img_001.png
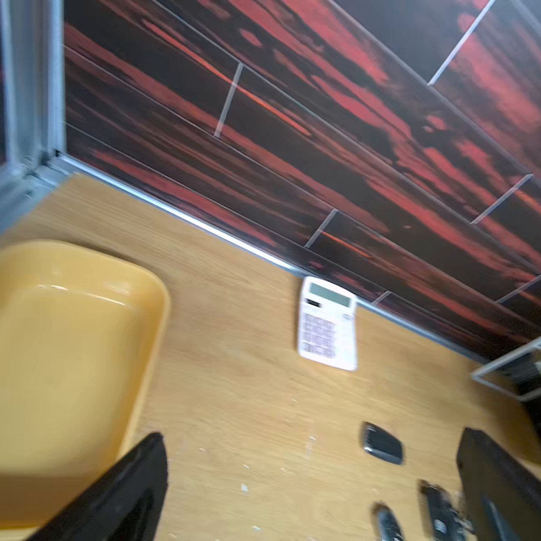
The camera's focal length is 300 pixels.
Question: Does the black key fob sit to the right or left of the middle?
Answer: Right.

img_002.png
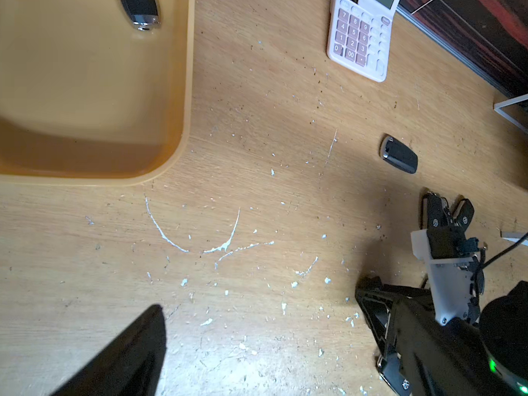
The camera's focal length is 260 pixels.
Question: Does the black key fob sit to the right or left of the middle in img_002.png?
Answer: Right.

